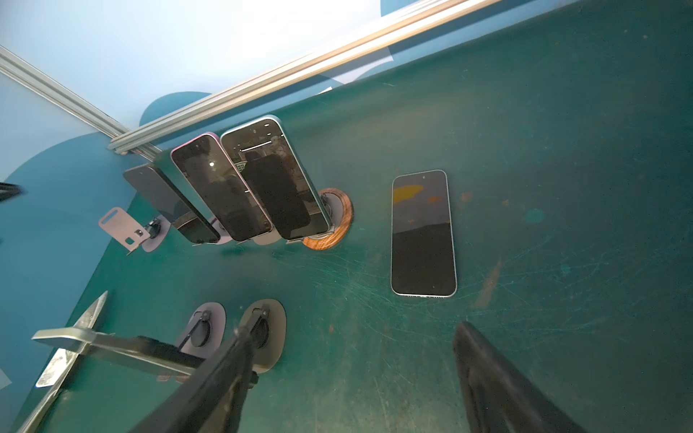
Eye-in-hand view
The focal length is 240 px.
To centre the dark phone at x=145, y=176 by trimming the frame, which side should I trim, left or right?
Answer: right
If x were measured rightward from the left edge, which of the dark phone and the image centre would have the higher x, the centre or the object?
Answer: the centre
